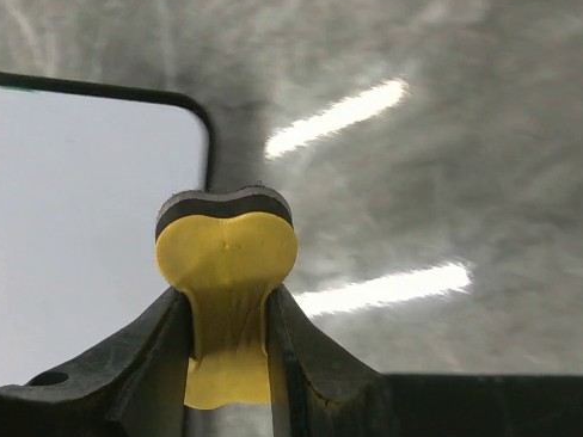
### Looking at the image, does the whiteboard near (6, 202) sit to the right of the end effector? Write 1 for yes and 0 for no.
0

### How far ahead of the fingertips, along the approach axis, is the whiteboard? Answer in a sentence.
That'd be 7.3 cm.

